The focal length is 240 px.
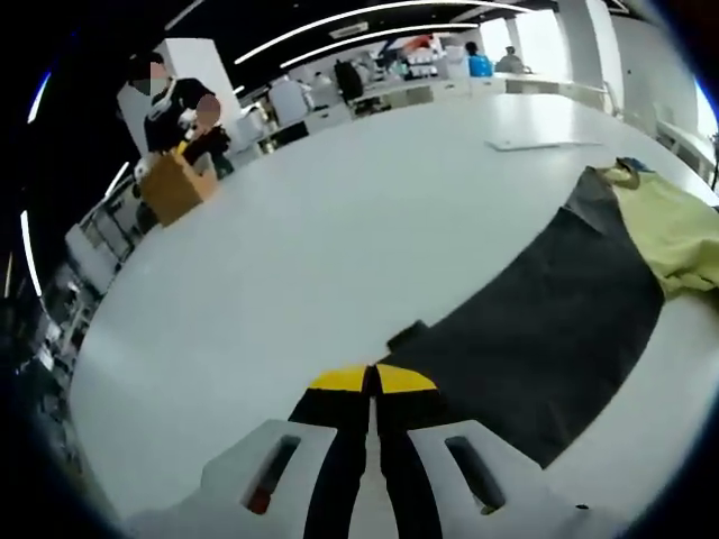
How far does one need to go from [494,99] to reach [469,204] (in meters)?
0.770

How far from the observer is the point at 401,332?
0.522 ft

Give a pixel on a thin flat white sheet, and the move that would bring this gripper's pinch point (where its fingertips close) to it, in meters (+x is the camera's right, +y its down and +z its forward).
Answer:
(545, 144), offset (0.309, -0.263, 0.165)

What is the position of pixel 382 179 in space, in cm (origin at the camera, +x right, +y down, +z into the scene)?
(2.0, -12.9, 33.6)

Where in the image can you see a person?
(175,106)

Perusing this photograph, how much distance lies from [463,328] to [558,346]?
6.8cm

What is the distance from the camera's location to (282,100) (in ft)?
5.630

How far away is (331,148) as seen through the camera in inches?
22.16

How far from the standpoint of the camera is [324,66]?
4090mm

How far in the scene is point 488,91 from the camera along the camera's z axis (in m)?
1.553

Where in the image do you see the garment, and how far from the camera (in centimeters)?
(538, 325), 12.3 centimeters

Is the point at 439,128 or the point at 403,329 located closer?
the point at 403,329

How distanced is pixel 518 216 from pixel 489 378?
0.162 m

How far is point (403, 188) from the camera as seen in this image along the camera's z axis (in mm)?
299

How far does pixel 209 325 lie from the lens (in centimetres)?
24.4

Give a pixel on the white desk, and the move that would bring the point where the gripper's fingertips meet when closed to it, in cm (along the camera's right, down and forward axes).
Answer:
(337, 225), offset (-3.6, -10.1, 16.3)

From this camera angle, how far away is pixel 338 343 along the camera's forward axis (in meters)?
0.175

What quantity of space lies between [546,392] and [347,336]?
0.145 m

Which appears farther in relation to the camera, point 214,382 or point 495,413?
point 214,382

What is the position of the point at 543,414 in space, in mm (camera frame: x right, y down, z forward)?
(97, 83, 87)

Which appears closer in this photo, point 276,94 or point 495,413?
point 495,413

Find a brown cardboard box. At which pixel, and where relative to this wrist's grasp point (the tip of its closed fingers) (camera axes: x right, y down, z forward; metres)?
(175,184), offset (-0.710, -0.351, 0.501)
